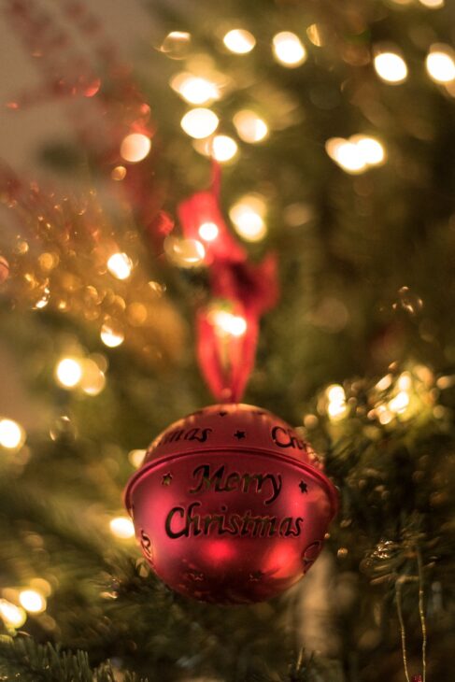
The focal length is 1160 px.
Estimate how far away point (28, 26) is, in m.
0.560
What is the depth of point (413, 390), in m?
0.401
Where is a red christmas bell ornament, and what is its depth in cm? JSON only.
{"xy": [230, 505], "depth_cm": 34.9}
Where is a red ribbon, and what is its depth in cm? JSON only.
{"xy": [227, 298], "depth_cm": 42.8}
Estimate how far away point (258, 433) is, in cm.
35.9
